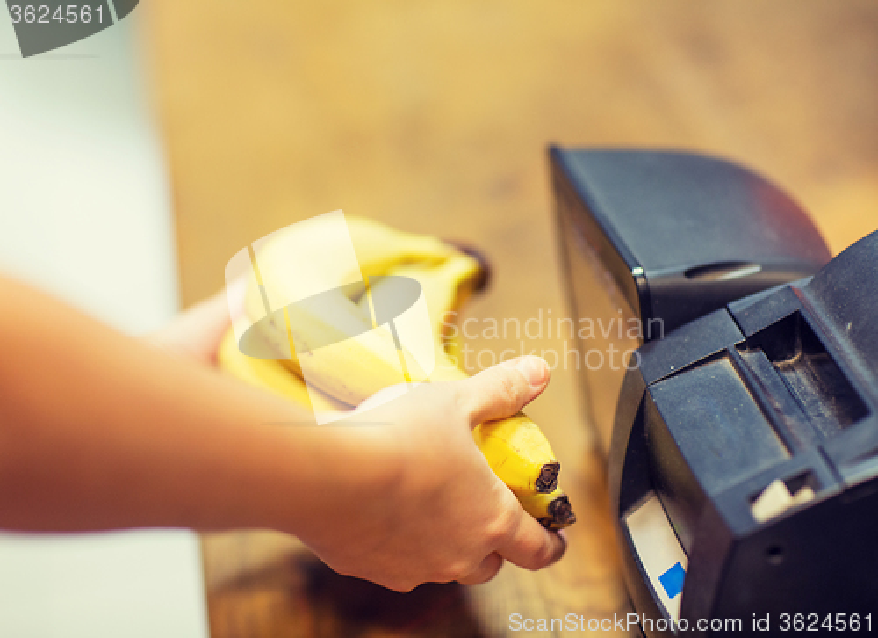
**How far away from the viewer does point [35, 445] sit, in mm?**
286mm.

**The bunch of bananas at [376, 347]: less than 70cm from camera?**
Yes.

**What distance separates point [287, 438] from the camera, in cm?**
31.6cm.

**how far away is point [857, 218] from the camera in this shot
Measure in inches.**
23.5in.

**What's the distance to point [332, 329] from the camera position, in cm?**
41.4cm.

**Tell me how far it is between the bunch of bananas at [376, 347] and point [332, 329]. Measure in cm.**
2.1cm.

